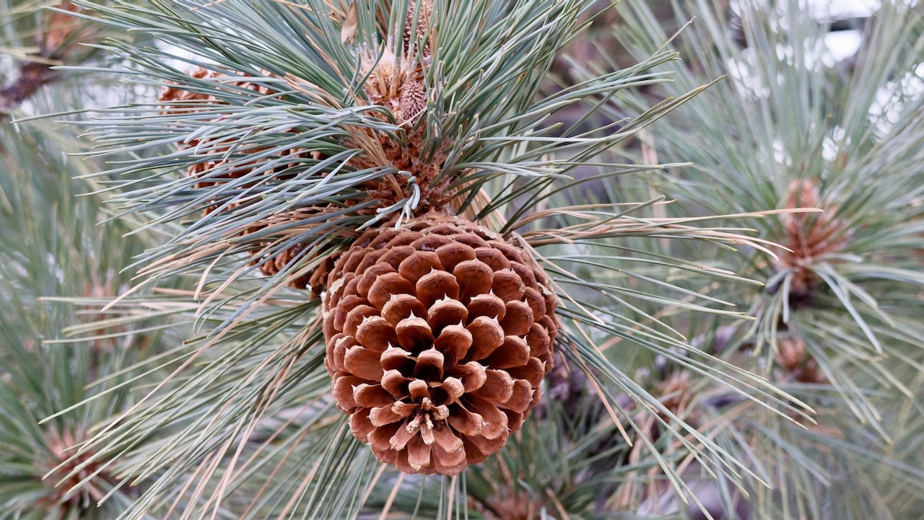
Give me the range from the camera to the pine cone @ 436,341. [millimetres] Reply in plain English.
=> Maybe 454 millimeters.
Give me the range from the camera to the spot at 423,242. [millimetres] Reply in plain English.
=> Maybe 468 millimeters.
Give me the range from the camera to the spot at 407,395. [millimetres] Reply in plain English.
=> Maybe 457 millimeters.
Give me the range from the camera to the spot at 435,285. [millimetres] Reply in plain English.
=> Maybe 457 millimeters.
Give me the range from the camera to the spot at 462,267. [millimetres] Reply in plain English.
=> Maybe 459 millimeters.
how far away is the spot at 435,285 from the pine cone @ 436,341
[millimetres] Reply in plain English.
=> About 23 millimeters apart.
